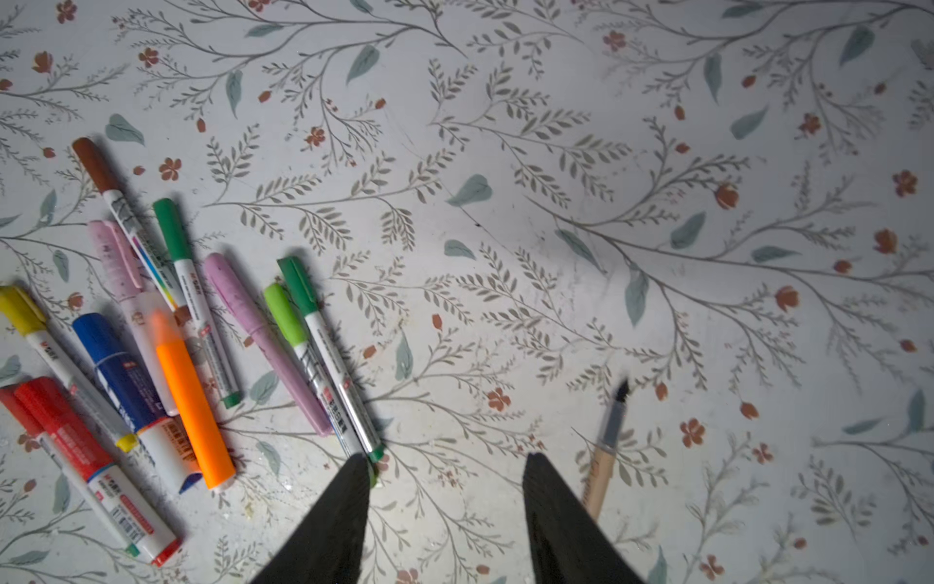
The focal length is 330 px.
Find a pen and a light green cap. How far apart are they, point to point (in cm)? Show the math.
Pen: pixel (167, 211), depth: about 22.4 cm
Light green cap: pixel (277, 299), depth: about 21.9 cm
Gap across the image: about 9.6 cm
Depth gap = 22.4 - 21.9 = 0.5 cm
Distance = sqrt(gap across the image^2 + depth gap^2) = sqrt(9.6^2 + 0.5^2) = 9.6 cm
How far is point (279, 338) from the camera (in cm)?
22.6
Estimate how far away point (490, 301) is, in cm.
22.4
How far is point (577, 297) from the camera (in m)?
0.222
